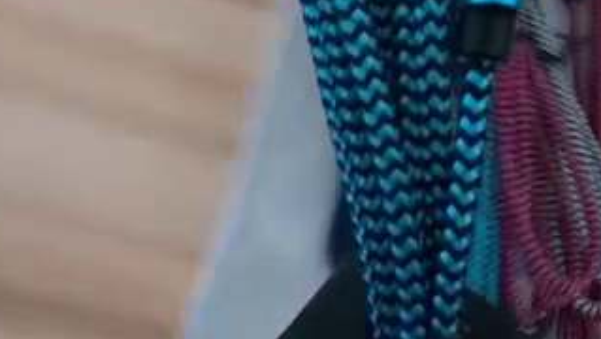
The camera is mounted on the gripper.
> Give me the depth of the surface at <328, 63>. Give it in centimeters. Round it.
8
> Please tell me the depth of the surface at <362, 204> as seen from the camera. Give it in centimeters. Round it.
8
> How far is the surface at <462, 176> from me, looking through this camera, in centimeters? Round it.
8
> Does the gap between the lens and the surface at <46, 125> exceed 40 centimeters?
no
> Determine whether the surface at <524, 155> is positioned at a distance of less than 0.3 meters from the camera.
yes
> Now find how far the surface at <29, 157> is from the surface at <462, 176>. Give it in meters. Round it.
0.18
